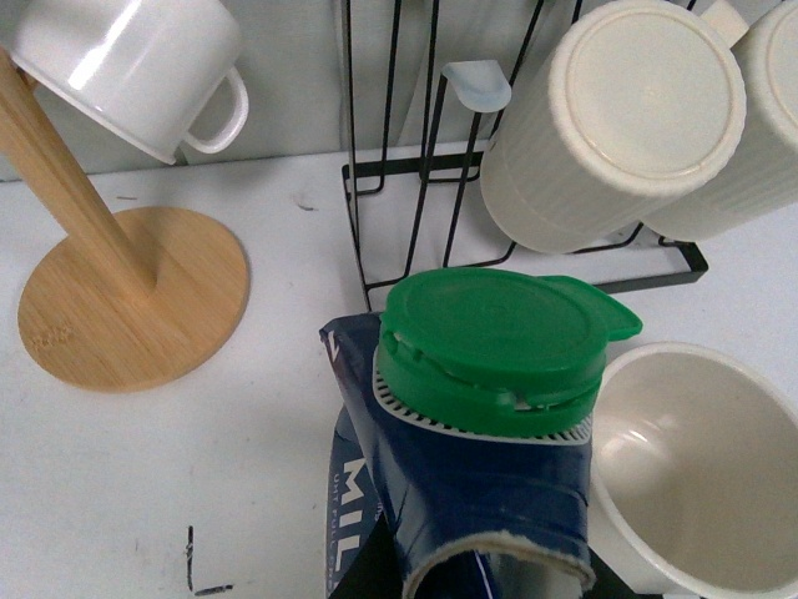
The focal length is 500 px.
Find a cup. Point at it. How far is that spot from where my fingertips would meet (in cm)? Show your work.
Where the fingertips would meet: pixel (442, 412), depth ≈ 10.2 cm
Cup: pixel (140, 65), depth ≈ 18.6 cm
Ahead = object depth − fingertip depth = 18.6 − 10.2 = 8.4 cm
Right of the fingertips ≈ -10.7 cm
Down from the fingertips ≈ -11.3 cm
Distance = √(ahead² + right² + down²) = √(8.4² + (-10.7)² + (-11.3)²) = 17.7 cm
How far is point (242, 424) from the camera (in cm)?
26.3
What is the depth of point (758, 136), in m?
0.190
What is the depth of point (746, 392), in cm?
20.2
